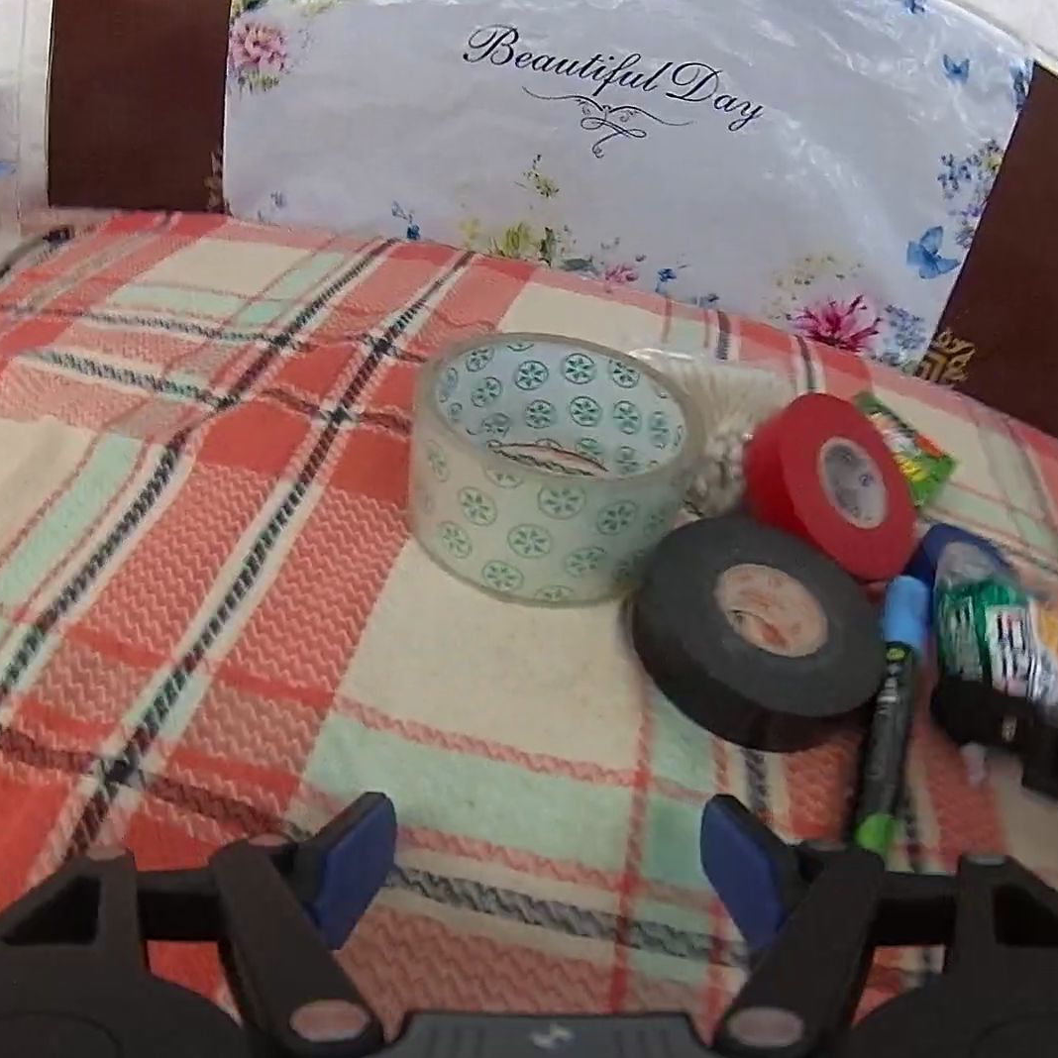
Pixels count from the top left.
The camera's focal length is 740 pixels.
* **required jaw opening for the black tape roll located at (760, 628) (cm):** 7.1
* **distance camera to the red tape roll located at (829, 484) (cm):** 23.5
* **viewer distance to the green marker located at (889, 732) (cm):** 18.7
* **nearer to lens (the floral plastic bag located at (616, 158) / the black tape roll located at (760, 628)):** black tape roll
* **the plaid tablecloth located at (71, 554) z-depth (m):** 0.185
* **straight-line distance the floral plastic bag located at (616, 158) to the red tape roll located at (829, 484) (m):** 0.255
